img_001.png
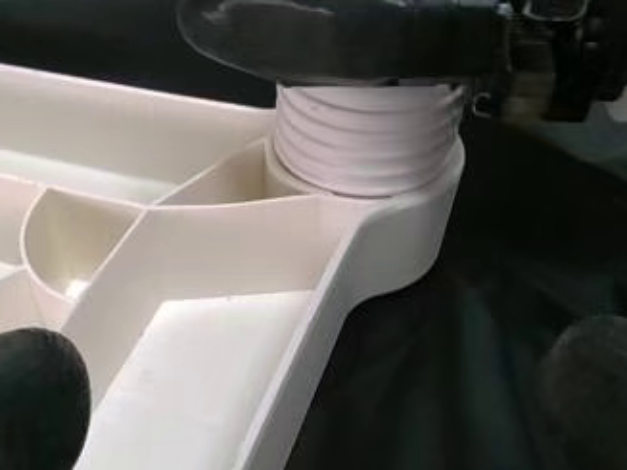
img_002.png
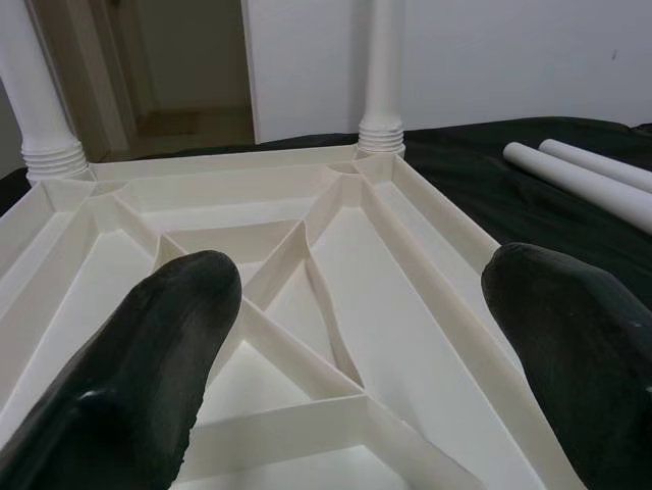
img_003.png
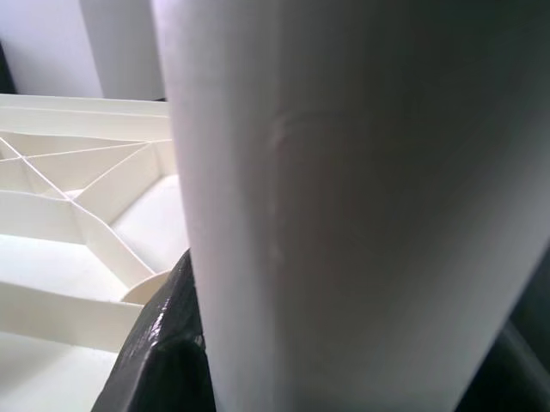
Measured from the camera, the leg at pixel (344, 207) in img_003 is 4.8 centimeters away.
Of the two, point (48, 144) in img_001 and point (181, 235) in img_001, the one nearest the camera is point (181, 235) in img_001.
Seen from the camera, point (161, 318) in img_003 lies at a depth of 6.1 centimeters.
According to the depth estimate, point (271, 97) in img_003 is 4.3 centimeters from the camera.
